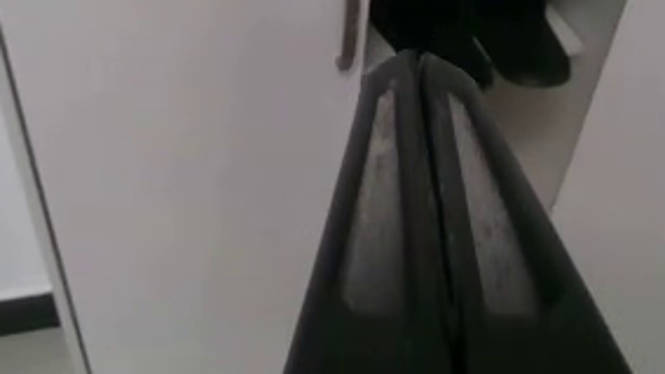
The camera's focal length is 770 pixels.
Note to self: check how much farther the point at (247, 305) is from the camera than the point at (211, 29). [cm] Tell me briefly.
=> 20.4 centimetres more distance.
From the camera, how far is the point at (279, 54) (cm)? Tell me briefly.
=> I'd say 48.2 centimetres.
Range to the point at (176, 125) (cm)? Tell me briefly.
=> Estimated at 49.9 centimetres.
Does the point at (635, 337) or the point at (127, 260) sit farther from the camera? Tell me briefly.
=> The point at (635, 337) is the farther one.
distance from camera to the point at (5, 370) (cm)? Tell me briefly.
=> 93.9 centimetres, roughly.
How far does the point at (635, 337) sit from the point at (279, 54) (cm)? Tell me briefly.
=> Around 47.3 centimetres, point to point.
